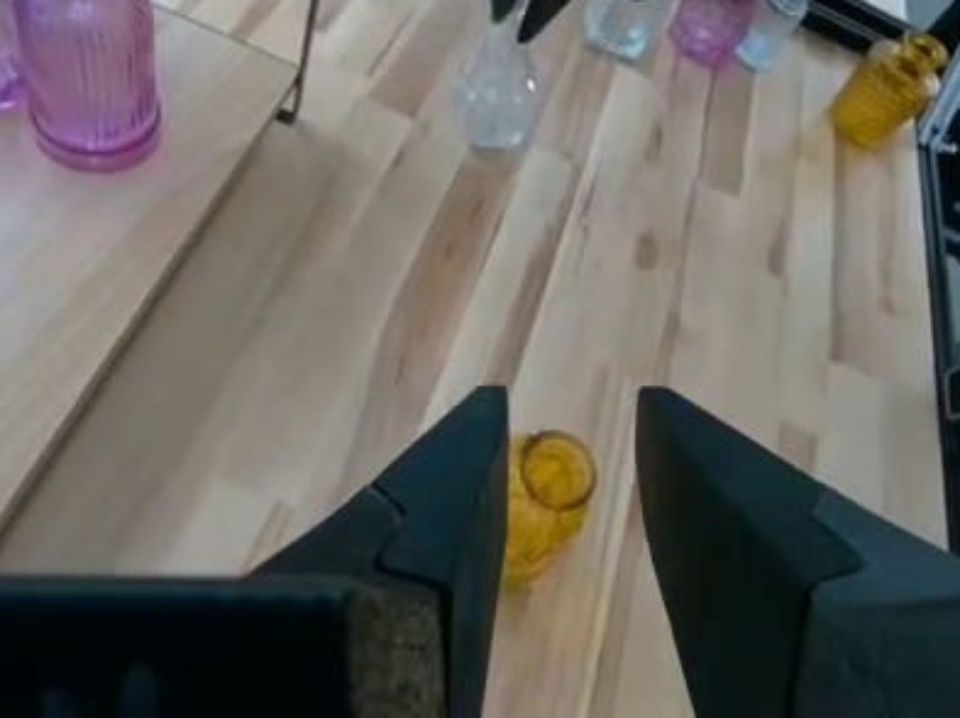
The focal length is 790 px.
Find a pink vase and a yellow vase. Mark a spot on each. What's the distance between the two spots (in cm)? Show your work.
Pink vase: at (84, 8), depth ≈ 36.3 cm
Yellow vase: at (550, 477), depth ≈ 34.5 cm
Gap in the image plane ≈ 30.1 cm
Depth gap = 36.3 - 34.5 = 1.8 cm
Distance = √(gap in the image plane² + depth gap²) = √(30.1² + 1.8²) = 30.2 cm
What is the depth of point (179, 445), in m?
0.41
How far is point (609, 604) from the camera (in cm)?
43.5
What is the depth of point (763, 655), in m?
0.07
